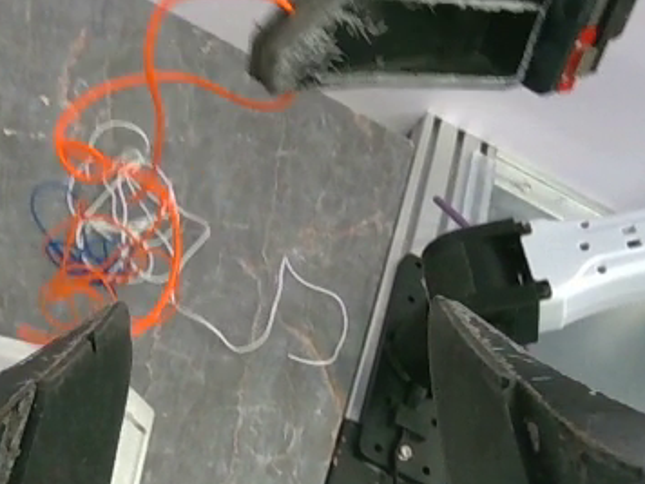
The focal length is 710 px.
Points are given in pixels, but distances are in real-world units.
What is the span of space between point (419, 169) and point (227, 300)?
0.27m

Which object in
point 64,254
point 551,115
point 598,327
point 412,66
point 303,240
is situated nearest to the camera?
point 412,66

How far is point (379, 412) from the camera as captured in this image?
1.731 ft

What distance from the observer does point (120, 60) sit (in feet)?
2.08

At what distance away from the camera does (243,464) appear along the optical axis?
47.2cm

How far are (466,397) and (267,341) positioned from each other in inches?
16.54

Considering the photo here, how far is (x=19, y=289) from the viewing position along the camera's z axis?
1.553 feet

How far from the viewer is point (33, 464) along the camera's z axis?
91 mm

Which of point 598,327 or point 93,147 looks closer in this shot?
point 93,147

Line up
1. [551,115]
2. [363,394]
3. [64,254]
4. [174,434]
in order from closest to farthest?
[174,434] < [64,254] < [363,394] < [551,115]

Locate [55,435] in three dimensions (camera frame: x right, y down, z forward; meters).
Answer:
(-0.038, 0.028, 0.100)

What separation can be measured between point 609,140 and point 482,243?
353 millimetres

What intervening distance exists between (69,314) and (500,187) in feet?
1.53

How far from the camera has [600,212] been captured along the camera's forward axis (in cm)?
80.0

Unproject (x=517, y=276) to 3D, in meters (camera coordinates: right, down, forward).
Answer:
(0.123, 0.022, 0.459)

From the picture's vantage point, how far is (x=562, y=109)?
73.7 cm

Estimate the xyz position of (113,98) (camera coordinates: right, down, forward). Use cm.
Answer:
(-18.1, -12.4, 60.3)

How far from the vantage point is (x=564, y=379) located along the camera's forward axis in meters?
0.10

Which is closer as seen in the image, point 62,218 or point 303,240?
point 62,218

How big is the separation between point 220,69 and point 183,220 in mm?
190

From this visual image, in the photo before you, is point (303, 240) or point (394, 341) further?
point (303, 240)

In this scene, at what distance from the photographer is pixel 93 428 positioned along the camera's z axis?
119 millimetres

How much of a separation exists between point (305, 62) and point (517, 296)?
0.31m
